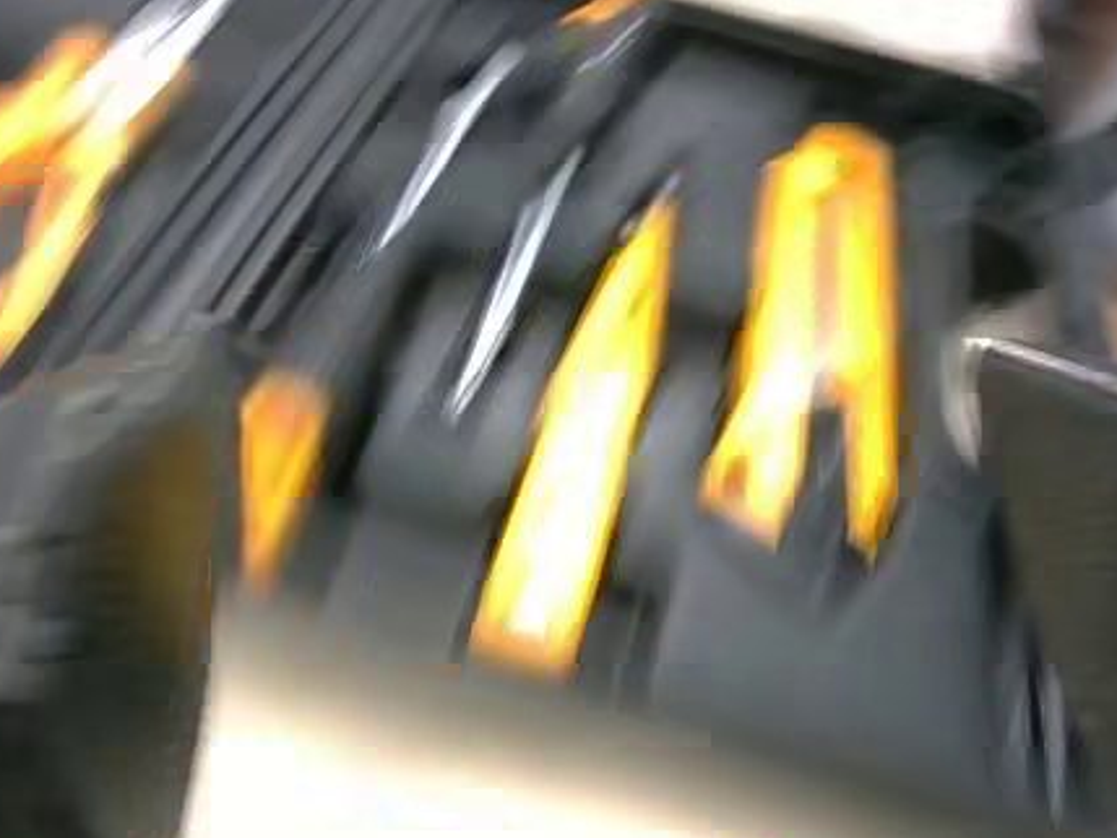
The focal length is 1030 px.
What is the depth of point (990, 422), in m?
0.10
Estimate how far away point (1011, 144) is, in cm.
29.7
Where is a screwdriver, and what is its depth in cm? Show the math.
Pixel: (558, 532)
Edge pixels: (542, 409), (634, 436)
Span in the image = sqrt((634 - 542)^2 + (436 - 409)^2) = 96 px
Actual span ≈ 2.0 cm
Depth = focal length * actual span / span in the image = 1030 * 2.0 / 96 = 21.5 cm
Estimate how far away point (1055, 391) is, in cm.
8.4
